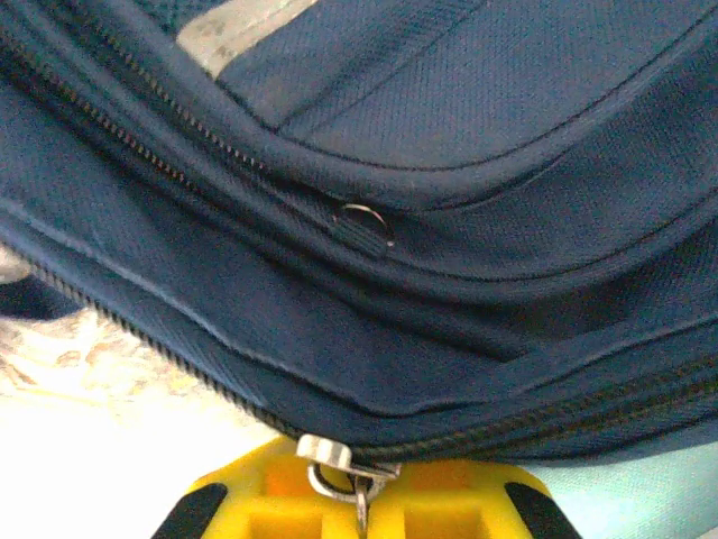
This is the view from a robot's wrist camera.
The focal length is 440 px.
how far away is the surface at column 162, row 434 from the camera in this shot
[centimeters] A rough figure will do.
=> 16 centimeters
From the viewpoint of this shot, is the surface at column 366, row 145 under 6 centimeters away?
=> No
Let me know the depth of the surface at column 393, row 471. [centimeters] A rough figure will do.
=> 7 centimeters
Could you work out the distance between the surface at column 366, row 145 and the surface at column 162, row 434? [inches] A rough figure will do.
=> 5 inches
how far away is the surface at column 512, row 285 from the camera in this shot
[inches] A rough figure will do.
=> 5 inches
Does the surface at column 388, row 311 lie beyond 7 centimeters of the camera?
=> Yes
